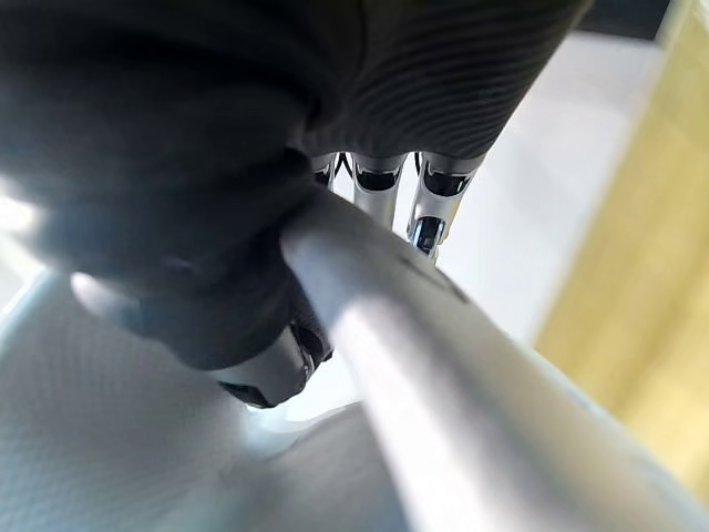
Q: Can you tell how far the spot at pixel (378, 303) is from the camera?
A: 62 mm
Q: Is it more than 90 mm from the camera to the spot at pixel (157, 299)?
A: no
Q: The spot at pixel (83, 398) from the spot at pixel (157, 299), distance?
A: 37 mm
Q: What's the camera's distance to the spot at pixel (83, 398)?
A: 72 mm
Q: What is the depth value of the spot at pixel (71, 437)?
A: 72 mm
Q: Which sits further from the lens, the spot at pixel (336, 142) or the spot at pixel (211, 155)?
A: the spot at pixel (336, 142)
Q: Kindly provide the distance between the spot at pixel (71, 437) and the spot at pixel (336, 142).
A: 86 mm
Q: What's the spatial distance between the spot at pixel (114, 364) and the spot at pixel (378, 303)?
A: 60 mm
